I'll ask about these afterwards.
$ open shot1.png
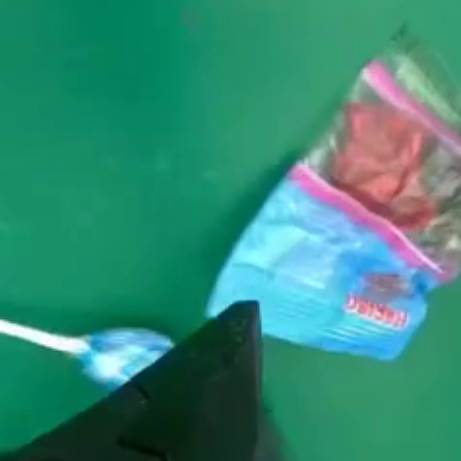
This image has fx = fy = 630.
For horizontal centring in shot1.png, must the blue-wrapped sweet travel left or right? Left.
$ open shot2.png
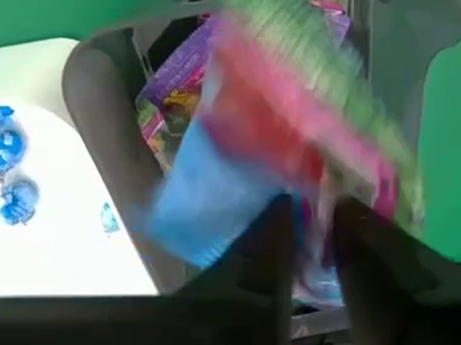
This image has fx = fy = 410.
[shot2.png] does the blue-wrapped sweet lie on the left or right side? Left.
